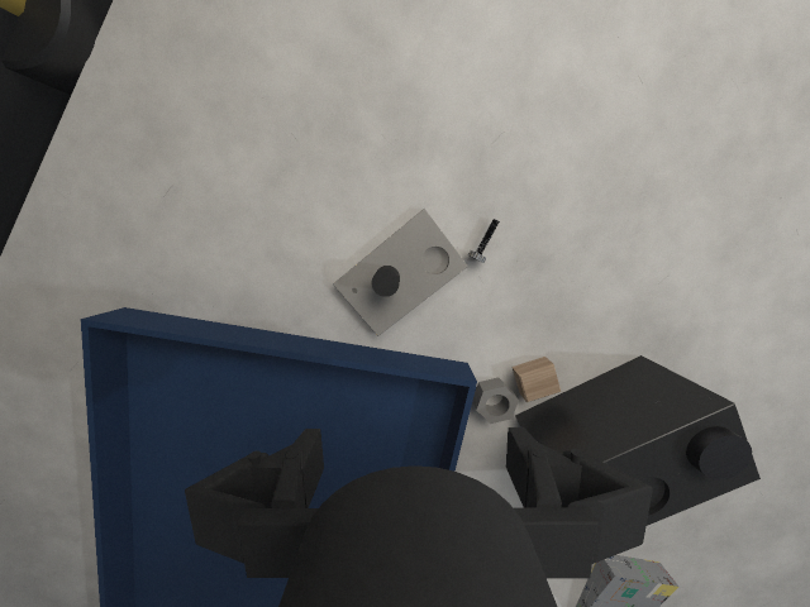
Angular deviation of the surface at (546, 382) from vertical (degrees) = 90
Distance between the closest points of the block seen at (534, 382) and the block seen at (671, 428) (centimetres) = 1.5
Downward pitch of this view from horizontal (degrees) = 77
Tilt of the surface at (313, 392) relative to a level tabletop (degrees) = 0
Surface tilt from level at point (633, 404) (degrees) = 90
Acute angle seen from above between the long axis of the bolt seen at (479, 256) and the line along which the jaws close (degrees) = 63
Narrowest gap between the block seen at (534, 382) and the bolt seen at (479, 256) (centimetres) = 9.7
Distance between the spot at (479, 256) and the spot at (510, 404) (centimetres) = 12.9
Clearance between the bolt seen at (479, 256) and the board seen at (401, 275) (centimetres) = 0.5
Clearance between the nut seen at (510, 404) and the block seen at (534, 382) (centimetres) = 0.5
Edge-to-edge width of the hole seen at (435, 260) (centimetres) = 2.2
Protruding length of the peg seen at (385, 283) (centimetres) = 2.7
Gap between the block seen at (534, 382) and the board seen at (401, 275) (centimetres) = 9.8
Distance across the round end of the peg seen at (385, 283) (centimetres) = 2.0
